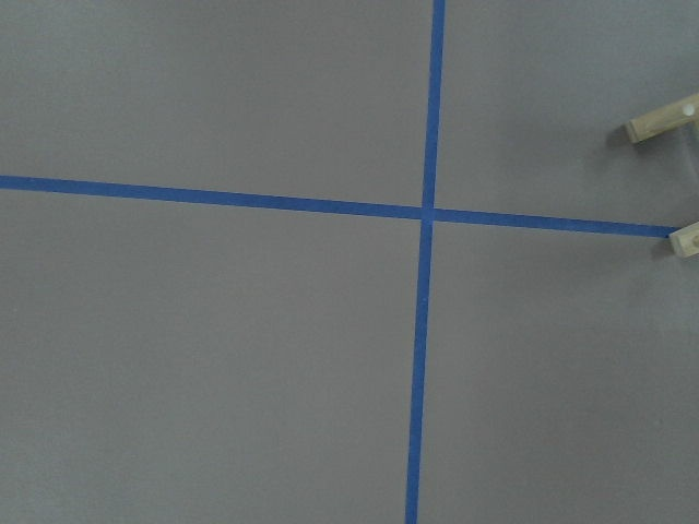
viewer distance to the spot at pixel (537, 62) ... 41.7 centimetres
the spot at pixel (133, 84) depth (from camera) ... 39.2 centimetres
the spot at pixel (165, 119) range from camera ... 39.4 centimetres
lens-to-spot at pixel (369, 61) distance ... 40.6 centimetres
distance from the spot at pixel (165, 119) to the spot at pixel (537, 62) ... 30.4 centimetres
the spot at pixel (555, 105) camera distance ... 41.8 centimetres
